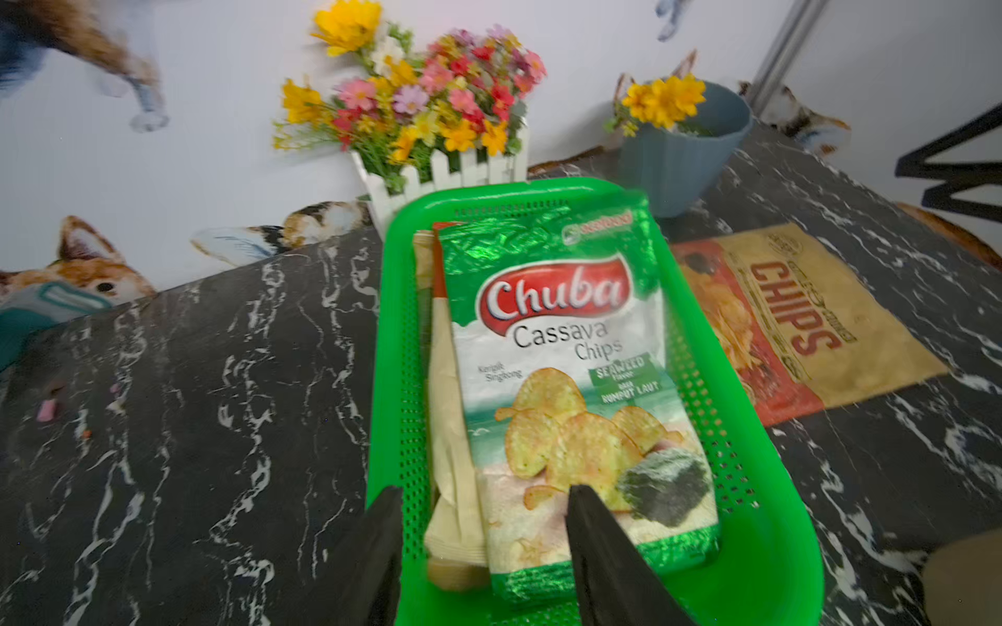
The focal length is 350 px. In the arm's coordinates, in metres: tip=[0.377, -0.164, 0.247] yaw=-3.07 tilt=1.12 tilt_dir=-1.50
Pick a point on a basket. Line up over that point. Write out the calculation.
Basket: pixel (515, 189)
Spot straight below the gripper: (489, 556)
Error right in the image ~ 0.029 m
Error up in the image ~ 0.310 m
Image right, in the arm's axes = (cos(yaw), sin(yaw)) = (cos(-3.07), sin(-3.07)) = (-0.997, -0.072)
Image up, in the arm's axes = (-sin(yaw), cos(yaw)) = (0.072, -0.997)
Move = error right * image right + error up * image up = 0.029 * (-0.997, -0.072) + 0.310 * (0.072, -0.997) = (-0.007, -0.311) m
New position = tip + move = (0.377, -0.164) + (-0.007, -0.311) = (0.370, -0.475) m
Length of the move = sqrt((-0.007)**2 + (-0.311)**2) = 0.311 m
Lined up to begin with (within 0.02 m)? 0.311 >= 0.02, so no
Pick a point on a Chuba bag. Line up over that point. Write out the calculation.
Chuba bag: pixel (558, 346)
Spot straight below the gripper: (489, 556)
Error right in the image ~ 0.058 m
Error up in the image ~ 0.135 m
Image right, in the arm's axes = (cos(yaw), sin(yaw)) = (cos(-3.07), sin(-3.07)) = (-0.997, -0.072)
Image up, in the arm's axes = (-sin(yaw), cos(yaw)) = (0.072, -0.997)
Move = error right * image right + error up * image up = 0.058 * (-0.997, -0.072) + 0.135 * (0.072, -0.997) = (-0.048, -0.139) m
New position = tip + move = (0.377, -0.164) + (-0.048, -0.139) = (0.329, -0.303) m
Length of the move = sqrt((-0.048)**2 + (-0.139)**2) = 0.147 m
Lined up to begin with (within 0.02 m)? 0.147 >= 0.02, so no
